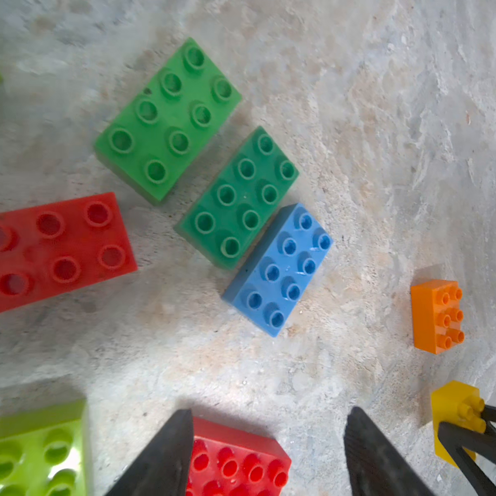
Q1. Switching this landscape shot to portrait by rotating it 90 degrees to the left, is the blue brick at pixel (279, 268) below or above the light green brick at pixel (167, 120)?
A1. above

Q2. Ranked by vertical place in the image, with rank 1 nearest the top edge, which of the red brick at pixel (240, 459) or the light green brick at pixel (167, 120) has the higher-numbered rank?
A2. the red brick

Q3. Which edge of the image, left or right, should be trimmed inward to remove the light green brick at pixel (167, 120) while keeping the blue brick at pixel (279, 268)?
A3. left

